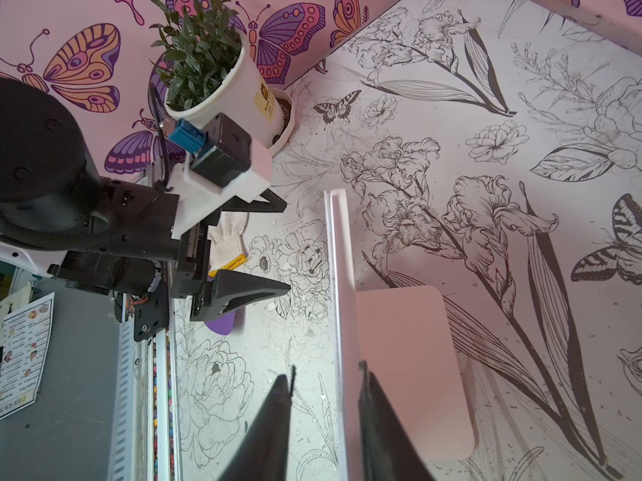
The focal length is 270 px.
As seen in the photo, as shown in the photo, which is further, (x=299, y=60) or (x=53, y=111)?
(x=299, y=60)

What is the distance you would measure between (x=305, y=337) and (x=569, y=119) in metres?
0.40

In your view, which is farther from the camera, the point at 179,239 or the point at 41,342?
the point at 41,342

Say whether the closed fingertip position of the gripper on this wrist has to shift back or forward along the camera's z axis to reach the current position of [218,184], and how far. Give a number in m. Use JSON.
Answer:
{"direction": "forward", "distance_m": 0.085}

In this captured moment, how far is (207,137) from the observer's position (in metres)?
0.17

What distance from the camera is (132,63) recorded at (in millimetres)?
515

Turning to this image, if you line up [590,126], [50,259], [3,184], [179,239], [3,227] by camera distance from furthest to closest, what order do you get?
[50,259]
[590,126]
[179,239]
[3,227]
[3,184]

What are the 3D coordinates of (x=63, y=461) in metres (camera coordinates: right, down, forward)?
(-0.416, 0.333, 0.445)

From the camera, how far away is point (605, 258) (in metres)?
0.25

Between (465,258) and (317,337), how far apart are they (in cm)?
19.5

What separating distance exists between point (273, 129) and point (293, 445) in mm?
440

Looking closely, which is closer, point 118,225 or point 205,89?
point 118,225

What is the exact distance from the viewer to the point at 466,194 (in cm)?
32.8

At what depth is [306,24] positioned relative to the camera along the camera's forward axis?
564mm

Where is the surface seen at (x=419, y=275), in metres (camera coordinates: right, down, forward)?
(0.115, 0.038, 0.317)

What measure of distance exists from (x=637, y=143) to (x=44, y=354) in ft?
3.28

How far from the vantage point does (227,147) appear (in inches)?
6.33

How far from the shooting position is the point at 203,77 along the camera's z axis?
0.39 m

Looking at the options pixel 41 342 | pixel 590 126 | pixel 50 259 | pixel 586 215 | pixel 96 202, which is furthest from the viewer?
pixel 41 342

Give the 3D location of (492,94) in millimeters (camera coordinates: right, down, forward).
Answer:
(231, -183, 359)

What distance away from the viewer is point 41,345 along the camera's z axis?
58.6 cm

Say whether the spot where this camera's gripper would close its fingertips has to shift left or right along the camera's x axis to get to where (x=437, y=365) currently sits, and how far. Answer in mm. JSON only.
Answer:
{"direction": "right", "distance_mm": 115}

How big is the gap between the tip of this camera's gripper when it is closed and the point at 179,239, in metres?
0.17

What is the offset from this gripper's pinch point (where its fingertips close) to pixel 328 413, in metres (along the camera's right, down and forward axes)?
(0.007, 0.132, 0.210)

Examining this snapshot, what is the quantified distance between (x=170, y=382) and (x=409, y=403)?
1.157ft

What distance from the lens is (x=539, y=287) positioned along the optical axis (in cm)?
26.6

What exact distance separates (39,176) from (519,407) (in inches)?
14.58
